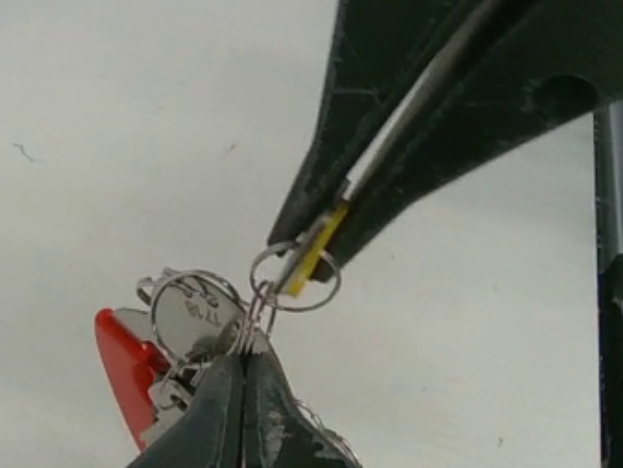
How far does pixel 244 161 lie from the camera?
1.302ft

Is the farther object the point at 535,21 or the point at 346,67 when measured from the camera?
the point at 346,67

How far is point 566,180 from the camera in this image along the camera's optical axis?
436mm

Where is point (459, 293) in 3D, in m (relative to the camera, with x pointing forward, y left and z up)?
(0.362, -0.072, -0.030)

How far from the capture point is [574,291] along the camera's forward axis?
376 millimetres

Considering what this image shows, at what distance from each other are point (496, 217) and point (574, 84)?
0.318 meters

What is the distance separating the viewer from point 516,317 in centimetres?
35.8

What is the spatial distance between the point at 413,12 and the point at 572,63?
0.021 meters

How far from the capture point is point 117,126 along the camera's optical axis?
39.7cm

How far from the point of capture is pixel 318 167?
5.11 inches

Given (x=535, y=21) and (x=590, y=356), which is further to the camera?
(x=590, y=356)

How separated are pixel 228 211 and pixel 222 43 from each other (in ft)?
0.482

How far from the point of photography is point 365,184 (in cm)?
13.2

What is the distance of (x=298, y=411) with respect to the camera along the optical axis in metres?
0.109

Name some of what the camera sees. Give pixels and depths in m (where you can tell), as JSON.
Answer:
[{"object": "round silver tag", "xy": [193, 315], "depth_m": 0.158}, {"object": "keyring", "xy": [293, 280]}, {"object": "red strap", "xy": [122, 370]}]

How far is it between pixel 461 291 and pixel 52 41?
285mm

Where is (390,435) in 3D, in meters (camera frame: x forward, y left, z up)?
(0.301, -0.033, -0.085)

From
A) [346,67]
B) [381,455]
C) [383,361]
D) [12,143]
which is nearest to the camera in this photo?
[346,67]
